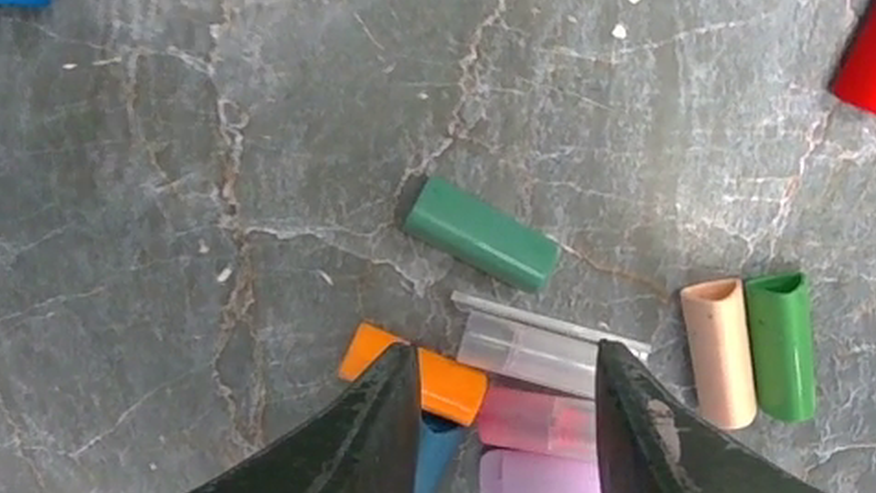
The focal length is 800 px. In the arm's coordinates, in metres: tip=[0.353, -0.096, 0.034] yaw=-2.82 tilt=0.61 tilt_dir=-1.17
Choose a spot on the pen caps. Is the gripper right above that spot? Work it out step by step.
Pen caps: pixel (483, 234)
Going straight down, the gripper lands at: (511, 324)
Offset right in the picture ≈ -0.006 m
Offset up in the picture ≈ 0.021 m
Picture right, in the arm's axes = (cos(yaw), sin(yaw)) = (cos(-2.82), sin(-2.82)) = (-0.949, -0.316)
Picture up, in the arm's axes = (-sin(yaw), cos(yaw)) = (0.316, -0.949)
Move = offset right × picture right + offset up × picture up = -0.006 × (-0.949, -0.316) + 0.021 × (0.316, -0.949) = (0.012, -0.018) m
Target = tip + move = (0.353, -0.096) + (0.012, -0.018) = (0.365, -0.114) m
Distance to move = √(0.012² + (-0.018)²) = 0.022 m
Lined up (within 0.02 m)? 0.022 ≥ 0.02, so no
